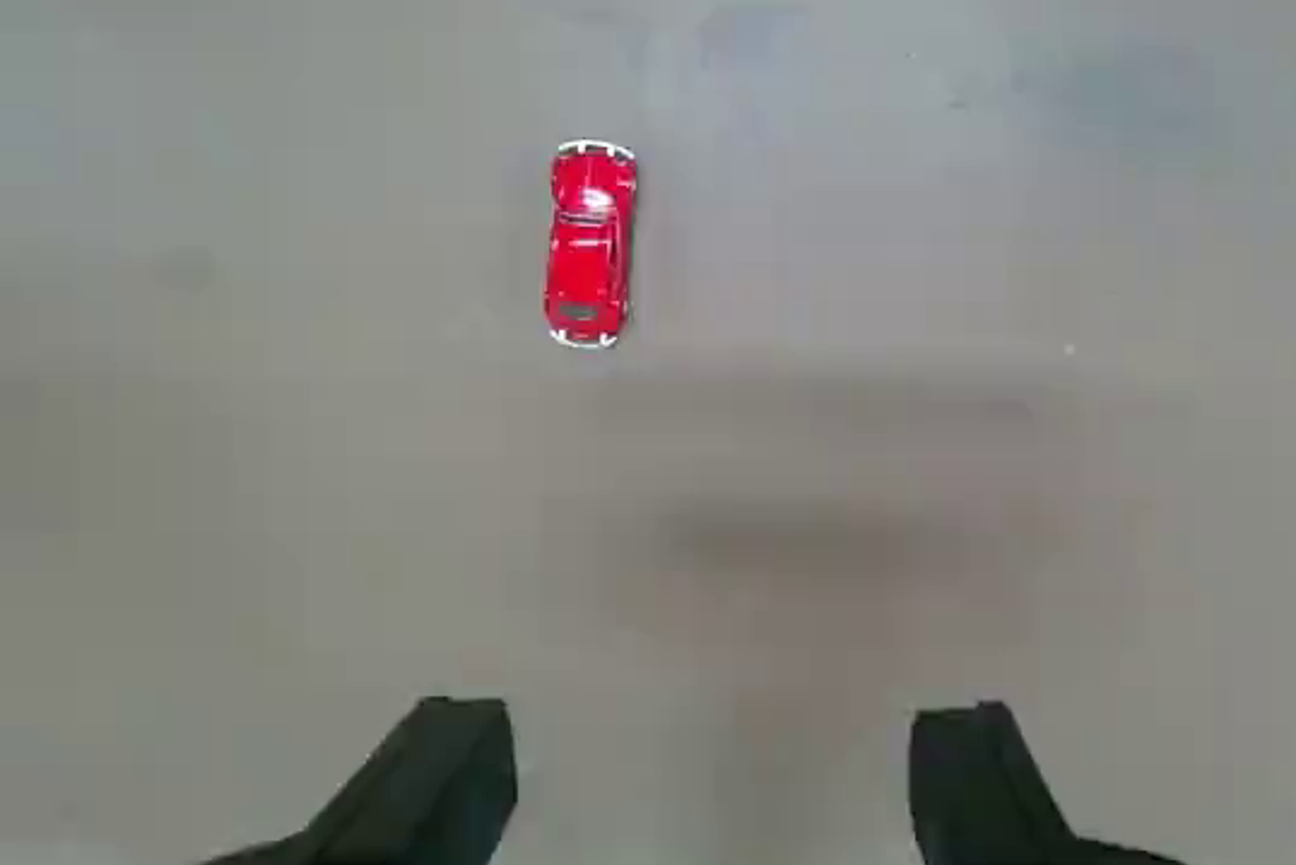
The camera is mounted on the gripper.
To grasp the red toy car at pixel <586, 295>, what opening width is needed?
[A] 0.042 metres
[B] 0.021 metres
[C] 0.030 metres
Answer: A
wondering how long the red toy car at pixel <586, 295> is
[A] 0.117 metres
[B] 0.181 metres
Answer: A
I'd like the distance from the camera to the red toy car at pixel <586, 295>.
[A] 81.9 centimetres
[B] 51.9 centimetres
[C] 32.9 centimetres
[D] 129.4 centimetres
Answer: B
